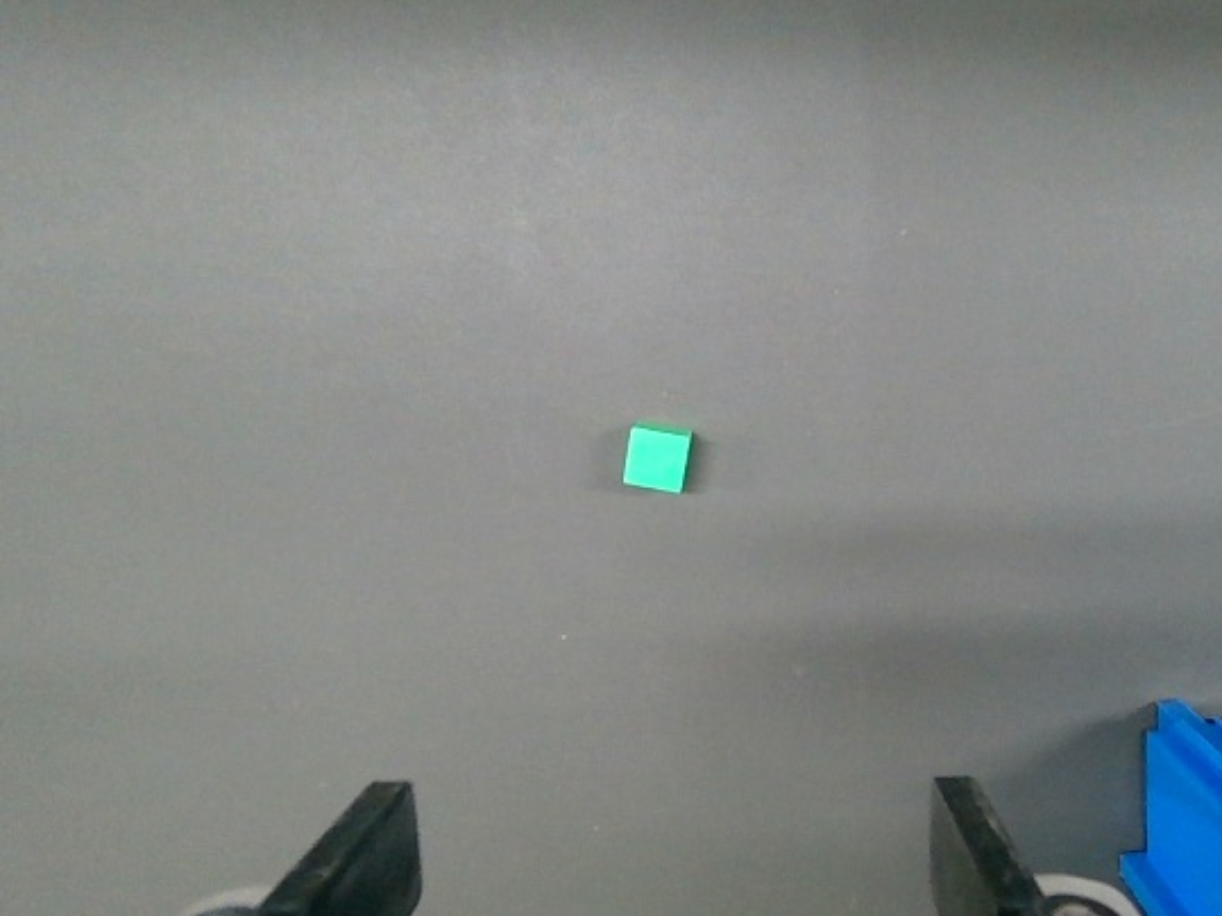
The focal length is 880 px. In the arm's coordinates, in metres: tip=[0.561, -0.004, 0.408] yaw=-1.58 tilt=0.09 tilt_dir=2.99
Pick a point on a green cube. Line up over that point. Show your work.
Green cube: at (658, 456)
Where the gripper would land: (725, 489)
Offset right in the image ≈ -0.042 m
Offset up in the image ≈ 0.023 m
Image right, in the arm's axes = (cos(yaw), sin(yaw)) = (cos(-1.58), sin(-1.58)) = (-0.009, -1.000)
Image up, in the arm's axes = (-sin(yaw), cos(yaw)) = (1.000, -0.009)
Move = offset right * image right + offset up * image up = -0.042 * (-0.009, -1.000) + 0.023 * (1.000, -0.009) = (0.023, 0.042) m
New position = tip + move = (0.561, -0.004) + (0.023, 0.042) = (0.584, 0.038) m
Length of the move = sqrt(0.023^2 + 0.042^2) = 0.048 m
Already lined up (within 0.02 m)? 0.048 >= 0.02, so no
